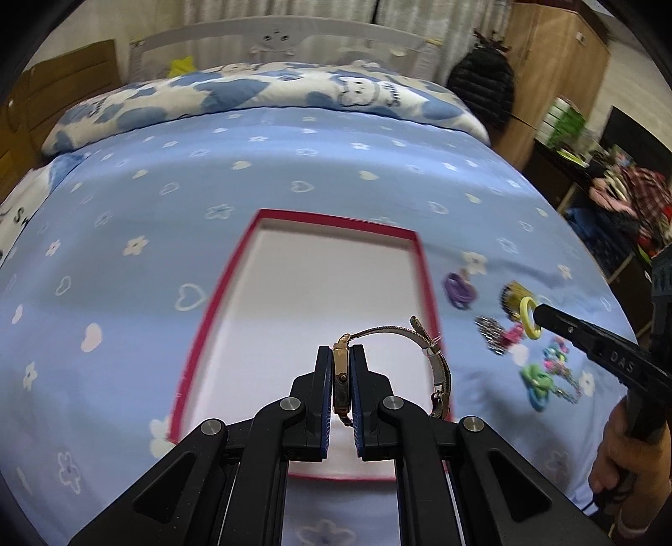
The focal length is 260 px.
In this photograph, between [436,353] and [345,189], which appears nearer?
[436,353]

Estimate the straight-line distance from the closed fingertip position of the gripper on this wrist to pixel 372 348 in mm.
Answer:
117

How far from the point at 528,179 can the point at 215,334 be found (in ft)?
7.075

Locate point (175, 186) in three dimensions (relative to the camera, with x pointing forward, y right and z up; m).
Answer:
(0.374, -0.298, 0.185)

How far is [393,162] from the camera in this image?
532mm

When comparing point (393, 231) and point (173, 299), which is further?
point (393, 231)

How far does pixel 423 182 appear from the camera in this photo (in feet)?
1.624

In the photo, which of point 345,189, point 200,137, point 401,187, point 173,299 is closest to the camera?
point 173,299

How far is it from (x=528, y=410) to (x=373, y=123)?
2.847 ft

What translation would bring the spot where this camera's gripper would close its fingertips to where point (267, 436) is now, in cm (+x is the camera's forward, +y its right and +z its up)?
(-7.2, -1.9, -0.4)

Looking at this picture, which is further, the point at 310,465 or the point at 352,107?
the point at 352,107

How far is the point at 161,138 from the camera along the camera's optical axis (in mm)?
512

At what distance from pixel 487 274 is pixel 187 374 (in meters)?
0.390

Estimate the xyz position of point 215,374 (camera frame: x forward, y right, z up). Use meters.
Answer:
(0.201, -0.110, -0.076)

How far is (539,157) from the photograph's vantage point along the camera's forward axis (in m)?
1.284

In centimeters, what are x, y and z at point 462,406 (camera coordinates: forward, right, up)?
(20.7, 11.6, -11.2)

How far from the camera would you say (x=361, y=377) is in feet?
0.293

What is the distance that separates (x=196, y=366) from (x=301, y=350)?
9.7 cm

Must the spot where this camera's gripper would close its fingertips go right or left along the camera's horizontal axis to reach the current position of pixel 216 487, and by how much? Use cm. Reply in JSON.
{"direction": "left", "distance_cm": 3.1}

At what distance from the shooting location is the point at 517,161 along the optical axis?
151.5 centimetres

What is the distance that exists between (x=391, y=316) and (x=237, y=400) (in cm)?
17.2

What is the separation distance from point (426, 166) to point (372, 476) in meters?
0.619

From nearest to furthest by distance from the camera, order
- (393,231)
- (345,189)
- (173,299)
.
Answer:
(173,299) < (393,231) < (345,189)

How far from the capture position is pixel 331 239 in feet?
1.093

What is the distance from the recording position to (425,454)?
5.1 centimetres

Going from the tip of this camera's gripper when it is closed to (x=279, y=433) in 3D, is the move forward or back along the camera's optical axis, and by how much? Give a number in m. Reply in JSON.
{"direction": "back", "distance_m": 0.070}

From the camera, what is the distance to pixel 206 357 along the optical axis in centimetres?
20.3
